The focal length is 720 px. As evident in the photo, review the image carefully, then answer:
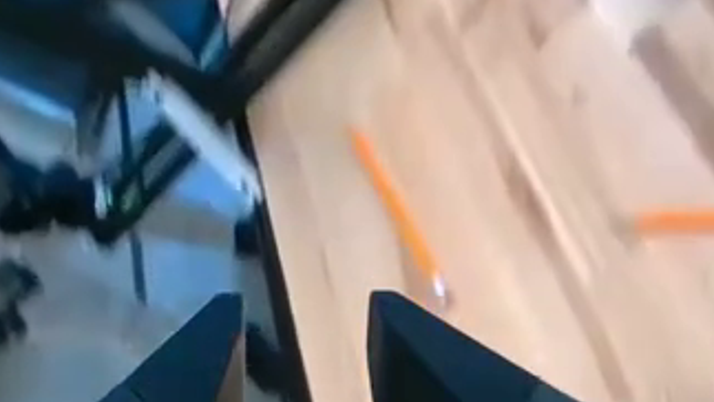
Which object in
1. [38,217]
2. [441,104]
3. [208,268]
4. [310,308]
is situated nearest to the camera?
[441,104]

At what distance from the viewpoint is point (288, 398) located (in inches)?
22.44

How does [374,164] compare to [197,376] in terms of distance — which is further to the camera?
[374,164]

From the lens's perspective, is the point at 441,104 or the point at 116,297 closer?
the point at 441,104

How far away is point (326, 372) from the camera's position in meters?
0.550

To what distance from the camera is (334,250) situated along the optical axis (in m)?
0.578

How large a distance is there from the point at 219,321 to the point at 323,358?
1.563ft

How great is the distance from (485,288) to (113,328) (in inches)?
55.06

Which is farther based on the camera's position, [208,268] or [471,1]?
[208,268]

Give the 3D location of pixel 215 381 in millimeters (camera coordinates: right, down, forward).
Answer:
(-15, 19, 74)

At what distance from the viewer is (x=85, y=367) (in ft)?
5.566

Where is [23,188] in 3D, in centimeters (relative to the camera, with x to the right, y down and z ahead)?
(-36.8, -1.3, 74.3)

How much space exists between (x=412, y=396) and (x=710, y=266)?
0.341m

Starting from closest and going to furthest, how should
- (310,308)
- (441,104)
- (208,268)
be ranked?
(441,104), (310,308), (208,268)

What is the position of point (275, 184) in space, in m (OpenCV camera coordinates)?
(-0.077, -0.015, 0.655)

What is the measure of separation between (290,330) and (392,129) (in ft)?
0.601

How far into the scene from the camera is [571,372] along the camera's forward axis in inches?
16.45

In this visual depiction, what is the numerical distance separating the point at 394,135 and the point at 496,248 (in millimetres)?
134

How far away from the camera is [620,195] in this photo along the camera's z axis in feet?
1.397

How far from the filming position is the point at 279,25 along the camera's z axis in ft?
2.246

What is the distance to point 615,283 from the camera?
41.5 cm

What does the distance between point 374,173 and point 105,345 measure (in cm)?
134.9

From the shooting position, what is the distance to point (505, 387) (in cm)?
7.7
